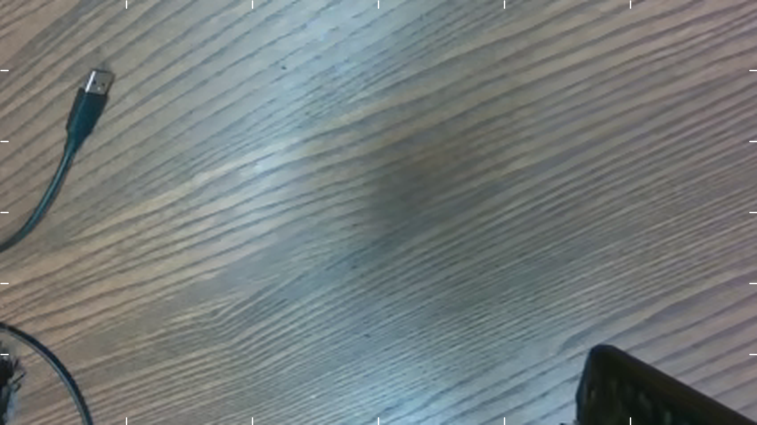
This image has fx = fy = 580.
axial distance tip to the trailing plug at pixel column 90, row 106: 23 cm
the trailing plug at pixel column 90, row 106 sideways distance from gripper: left: 12 cm
